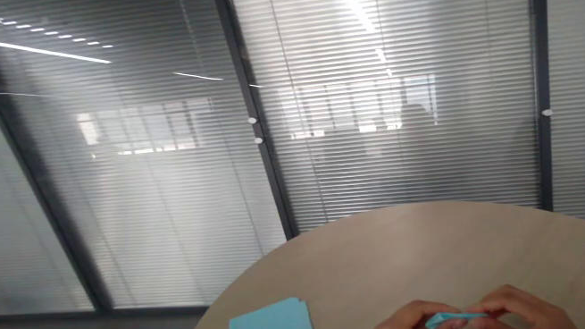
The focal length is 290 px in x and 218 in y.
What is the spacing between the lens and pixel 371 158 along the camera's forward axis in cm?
194.5

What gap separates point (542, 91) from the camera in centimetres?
81.2

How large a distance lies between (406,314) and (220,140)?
454.3cm

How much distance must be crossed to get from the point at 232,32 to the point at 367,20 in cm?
257.9

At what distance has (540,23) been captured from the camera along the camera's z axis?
29.66 inches

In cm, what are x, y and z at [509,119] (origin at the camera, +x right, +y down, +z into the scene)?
(82.2, -23.4, 91.2)

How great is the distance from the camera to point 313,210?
138.8cm

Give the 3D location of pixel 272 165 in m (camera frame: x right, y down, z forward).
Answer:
(-0.075, 0.004, 1.287)

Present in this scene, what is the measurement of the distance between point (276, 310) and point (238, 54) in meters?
1.11

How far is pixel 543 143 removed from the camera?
0.84 meters

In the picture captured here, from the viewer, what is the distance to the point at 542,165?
0.88 metres

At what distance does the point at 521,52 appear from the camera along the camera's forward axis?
82.1 centimetres

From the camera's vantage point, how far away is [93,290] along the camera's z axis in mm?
2075

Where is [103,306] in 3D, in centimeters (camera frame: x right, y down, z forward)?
(-103.7, 110.2, 216.7)

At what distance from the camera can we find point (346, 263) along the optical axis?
24.23 inches
